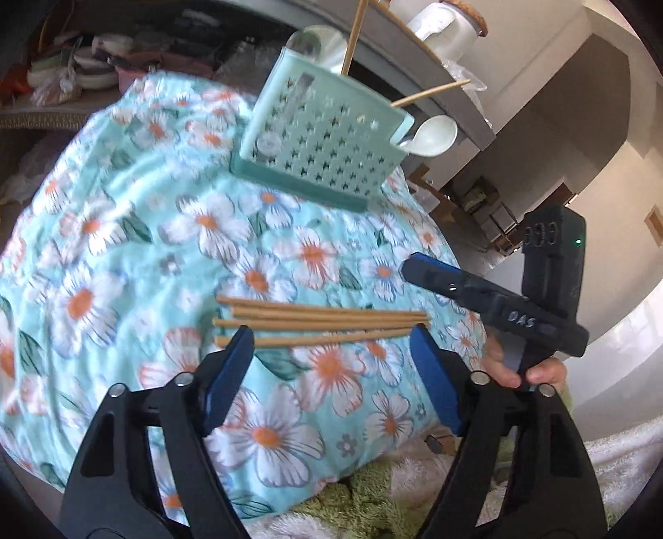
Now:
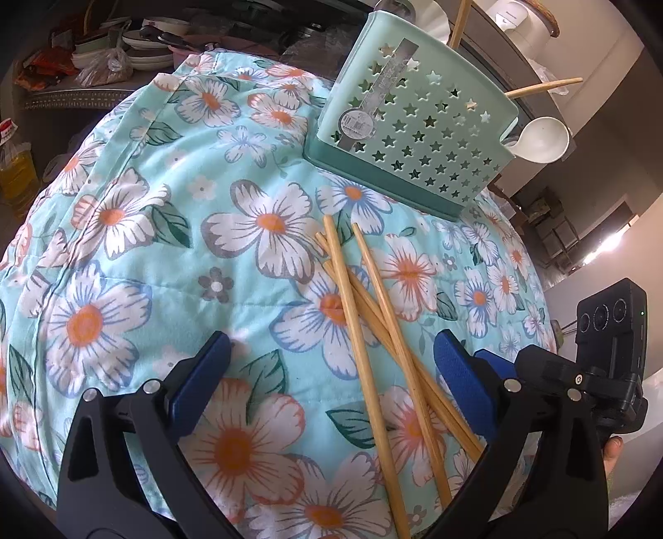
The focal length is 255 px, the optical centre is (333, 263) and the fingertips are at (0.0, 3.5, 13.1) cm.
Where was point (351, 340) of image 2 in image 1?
[270, 302]
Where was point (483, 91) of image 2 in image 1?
[371, 105]
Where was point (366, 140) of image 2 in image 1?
[276, 155]
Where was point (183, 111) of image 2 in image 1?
[136, 140]
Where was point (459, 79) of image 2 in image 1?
[349, 99]
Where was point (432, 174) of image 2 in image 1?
[333, 176]
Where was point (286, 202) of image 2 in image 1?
[217, 207]
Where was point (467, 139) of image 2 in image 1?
[360, 144]
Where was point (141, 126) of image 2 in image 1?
[105, 154]
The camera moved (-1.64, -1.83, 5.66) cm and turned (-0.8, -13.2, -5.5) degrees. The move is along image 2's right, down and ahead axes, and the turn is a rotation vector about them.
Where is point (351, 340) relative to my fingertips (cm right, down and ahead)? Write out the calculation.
In image 1: (270, 302)
Lens distortion: small
With the camera's turn undone = (270, 302) rotated by (0.8, 13.2, 5.5) degrees = (327, 294)
Parallax in y = 294 - 340 = -46 px
Pixels from centre = 294 - 263 = 31 px
Depth = (focal length · move down - pixels from centre · move ahead) / parallax = (255 · (-1.83) - 31 · 5.66) / (-46) = (-466.65 - 175.46) / (-46) = -642.11 / (-46) = 14.0 cm
Right of the camera = (x - centre x) · depth / focal length = (351 - 333) · 14.0 / 255 = 1.0 cm
Down from the camera = (y - centre y) · depth / focal length = (340 - 263) · 14.0 / 255 = 4.2 cm
Offset = (right, down, depth) - fingertips = (1.0, 4.2, 14.0) - (0.0, 3.5, 13.1) = (1.0, 0.7, 0.9) cm
Between the fingers? maybe
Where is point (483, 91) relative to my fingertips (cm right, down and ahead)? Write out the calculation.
In image 1: (371, 105)
Lens distortion: too large to triangulate
Depth ≈ 13.2 cm
Right of the camera ≈ 11.2 cm
Down from the camera ≈ -12.8 cm
Offset = (right, down, depth) - fingertips = (11.2, -12.8, 13.2) - (0.0, 3.5, 13.1) = (11.2, -16.3, 0.1) cm
Between the fingers? no
